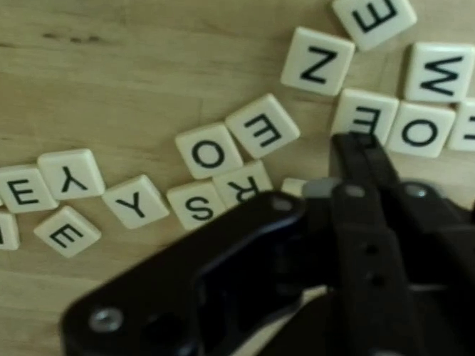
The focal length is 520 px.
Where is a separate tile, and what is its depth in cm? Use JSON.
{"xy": [207, 148], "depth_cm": 17.7}
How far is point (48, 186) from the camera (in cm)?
18.6
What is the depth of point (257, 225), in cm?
11.2
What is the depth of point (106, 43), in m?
0.16
